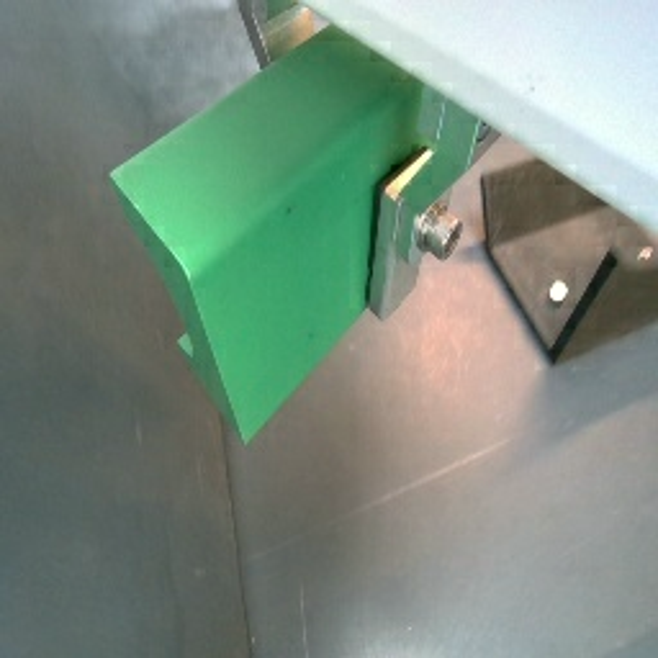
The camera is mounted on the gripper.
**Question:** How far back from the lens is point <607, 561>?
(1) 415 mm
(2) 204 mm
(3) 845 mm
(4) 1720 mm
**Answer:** 2

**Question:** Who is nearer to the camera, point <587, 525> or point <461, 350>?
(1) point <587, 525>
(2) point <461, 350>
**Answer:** 1

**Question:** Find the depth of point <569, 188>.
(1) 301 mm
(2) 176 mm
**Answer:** 1

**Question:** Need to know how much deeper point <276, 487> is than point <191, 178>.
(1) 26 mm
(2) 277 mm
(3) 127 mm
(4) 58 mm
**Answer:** 3

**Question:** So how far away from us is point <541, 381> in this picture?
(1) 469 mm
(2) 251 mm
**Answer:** 2

